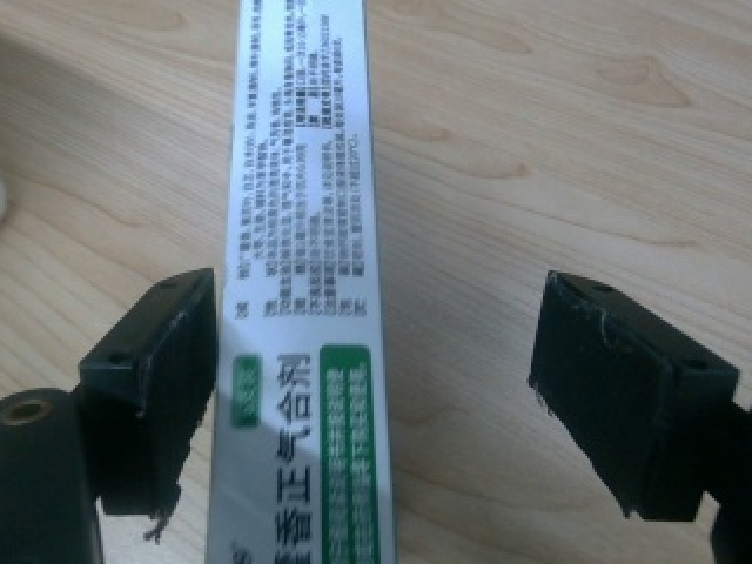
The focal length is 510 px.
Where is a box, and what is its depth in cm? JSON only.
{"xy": [304, 292], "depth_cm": 8.6}
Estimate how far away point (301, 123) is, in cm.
9.8
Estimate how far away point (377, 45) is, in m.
0.225
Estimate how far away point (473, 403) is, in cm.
16.9
